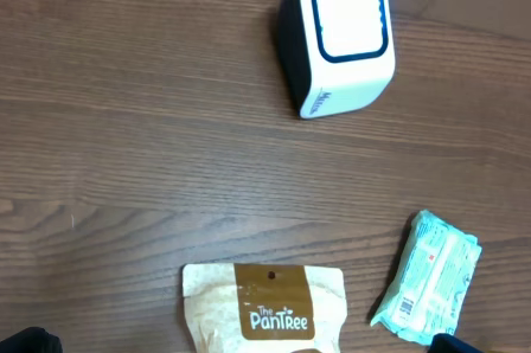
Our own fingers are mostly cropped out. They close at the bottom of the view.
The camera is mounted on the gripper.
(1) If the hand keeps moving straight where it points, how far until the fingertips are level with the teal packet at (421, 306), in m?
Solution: 0.215
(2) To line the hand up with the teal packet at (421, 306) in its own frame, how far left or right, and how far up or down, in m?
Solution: right 0.171 and down 0.163
